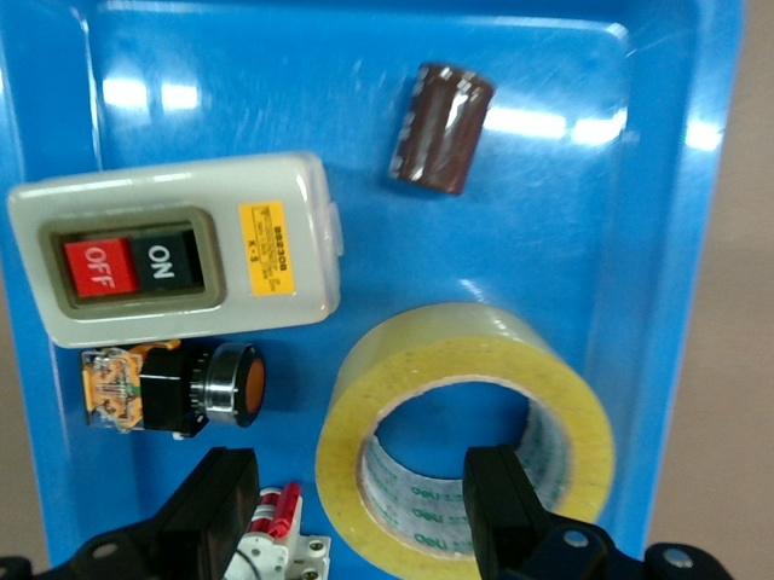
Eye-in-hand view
Between the grey switch box at <182, 260> and the image centre, which has the larger pixel x-coordinate, the centre or the object? the centre
Project the centers of the tape and the black push-button at <200, 383> onto the image's horizontal axis. Which end of the resulting interval, right or left, comes from the black push-button at <200, 383>? left
If the robot collected items in top-down order as shown in the photo, which of the black push-button at <200, 383> or the dark brown cylinder at <443, 111> would be collected later? the black push-button
If detections are sorted by top-left-origin y in ascending order, which comes first, the dark brown cylinder at <443, 111> or the tape? the dark brown cylinder
Which of the tape or the black push-button at <200, 383> would a right-to-left scan of the image pass over first? the tape
